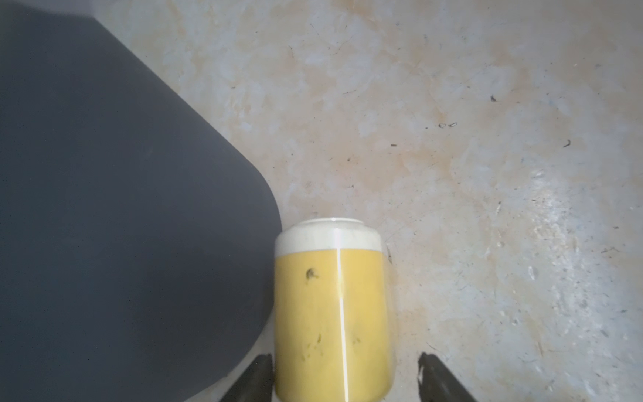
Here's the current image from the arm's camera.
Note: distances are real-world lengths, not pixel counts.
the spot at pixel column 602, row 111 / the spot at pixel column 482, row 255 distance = 4 inches
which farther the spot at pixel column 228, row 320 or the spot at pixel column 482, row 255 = the spot at pixel column 482, row 255
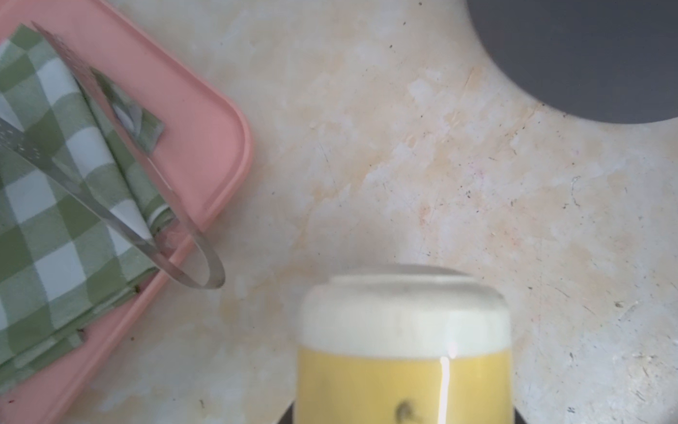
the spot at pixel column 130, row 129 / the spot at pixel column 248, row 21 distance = 4 inches
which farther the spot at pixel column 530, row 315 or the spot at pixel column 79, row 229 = the spot at pixel column 79, row 229
